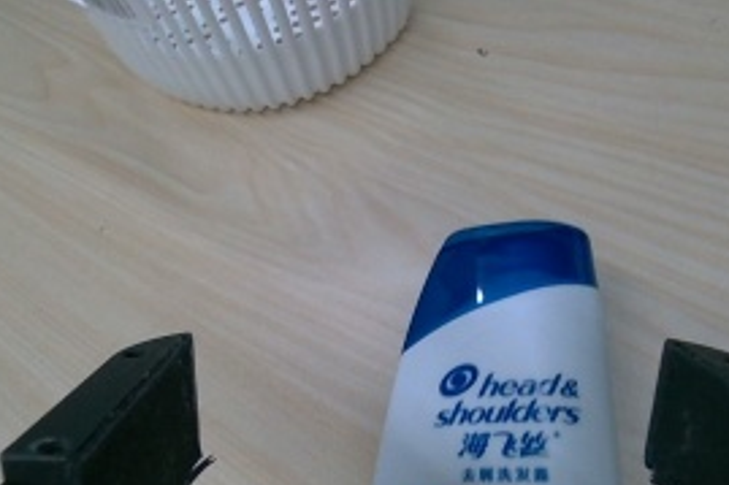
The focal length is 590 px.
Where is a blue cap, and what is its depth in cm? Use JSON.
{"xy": [500, 261], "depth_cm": 15.4}
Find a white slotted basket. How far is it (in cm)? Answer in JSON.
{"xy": [237, 52], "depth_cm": 21.3}
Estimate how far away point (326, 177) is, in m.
0.224
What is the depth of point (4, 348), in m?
0.217
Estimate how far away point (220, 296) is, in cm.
20.9
